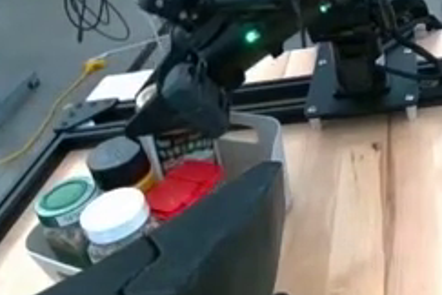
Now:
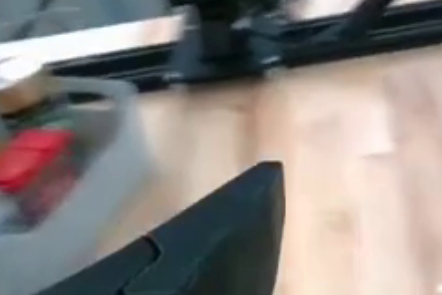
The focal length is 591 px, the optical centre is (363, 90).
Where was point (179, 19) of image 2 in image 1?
[311, 52]
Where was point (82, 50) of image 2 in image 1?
hidden
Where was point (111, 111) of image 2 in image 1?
[257, 145]
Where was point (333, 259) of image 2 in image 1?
out of view
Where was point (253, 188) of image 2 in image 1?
on the gripper
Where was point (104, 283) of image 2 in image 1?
on the gripper
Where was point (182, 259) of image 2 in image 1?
on the gripper
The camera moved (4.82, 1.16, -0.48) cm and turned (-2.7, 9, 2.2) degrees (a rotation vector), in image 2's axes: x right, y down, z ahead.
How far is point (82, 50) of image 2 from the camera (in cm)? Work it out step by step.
In image 1: hidden, so can't triangulate
Depth ≈ 75.8 cm
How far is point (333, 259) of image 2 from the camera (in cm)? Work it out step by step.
In image 1: out of view, so can't triangulate
Depth ≈ 43.9 cm
